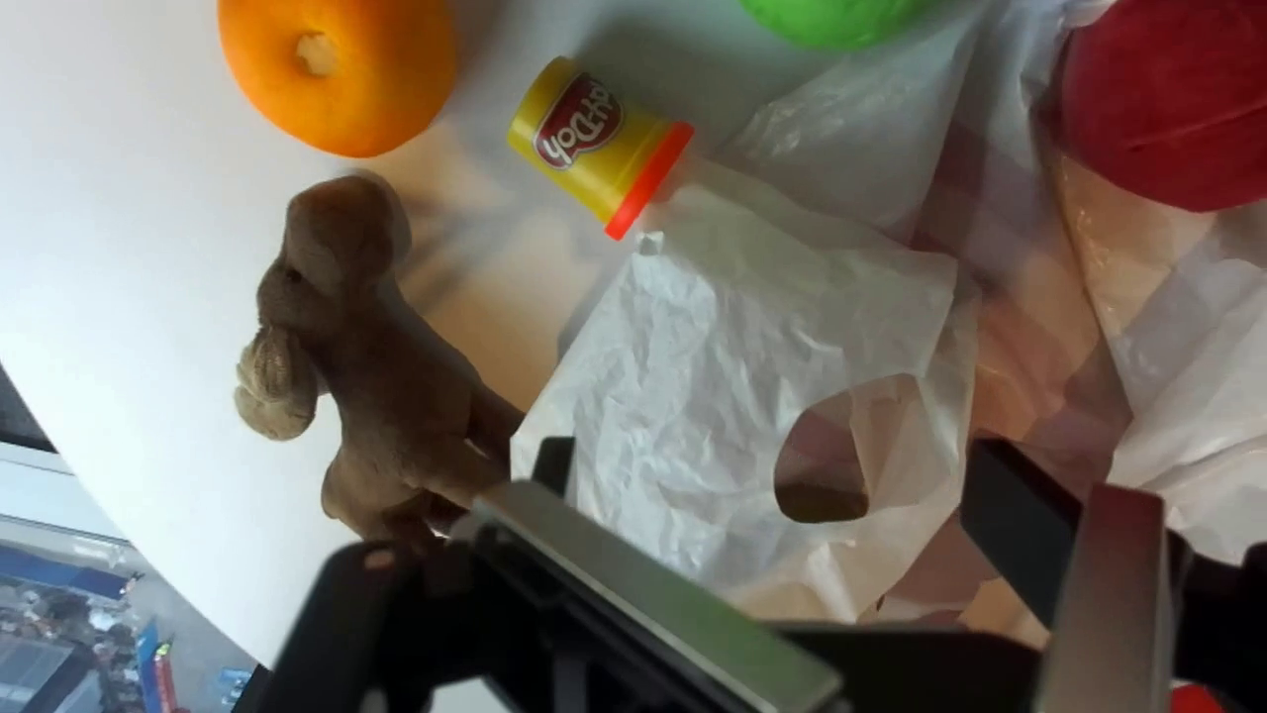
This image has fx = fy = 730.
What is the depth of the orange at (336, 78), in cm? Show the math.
True size ≈ 7.0 cm
Edge pixels: (236, 78), (454, 78)
Size in the image = 454 - 236 = 218 px
Depth = focal length · true size / size in the image = 730 · 7.0 / 218 = 23.4 cm
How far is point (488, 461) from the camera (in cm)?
34.1
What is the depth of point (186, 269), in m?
0.341
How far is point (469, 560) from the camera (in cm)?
11.1
